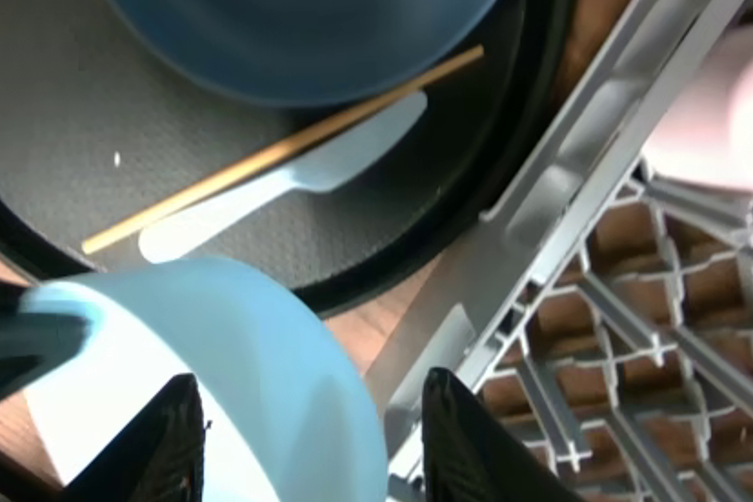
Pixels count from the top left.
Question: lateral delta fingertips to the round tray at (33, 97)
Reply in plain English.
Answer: Roughly 15.7 cm left for the round tray.

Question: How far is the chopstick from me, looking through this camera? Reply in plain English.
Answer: That's 31.0 cm.

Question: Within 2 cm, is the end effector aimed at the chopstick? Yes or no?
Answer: No

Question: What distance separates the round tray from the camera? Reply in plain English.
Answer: Looks like 32.6 cm.

